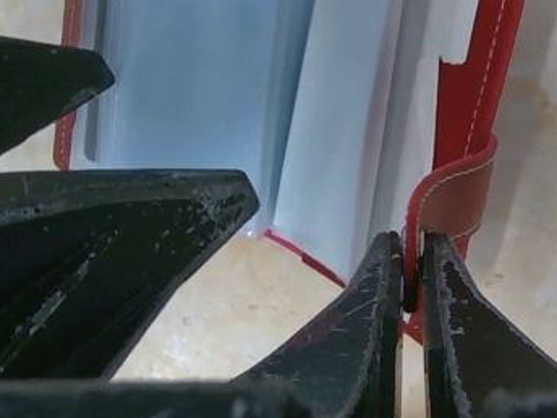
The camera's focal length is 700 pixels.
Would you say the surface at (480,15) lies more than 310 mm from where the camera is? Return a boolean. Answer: false
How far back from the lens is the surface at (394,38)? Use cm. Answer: That's 18.8 cm.
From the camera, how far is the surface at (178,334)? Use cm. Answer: About 27.2 cm from the camera.
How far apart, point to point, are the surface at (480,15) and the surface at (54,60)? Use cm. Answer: Close to 12.3 cm.
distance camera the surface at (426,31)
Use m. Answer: Around 0.186 m.
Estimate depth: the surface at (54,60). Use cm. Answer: Maybe 21.7 cm.
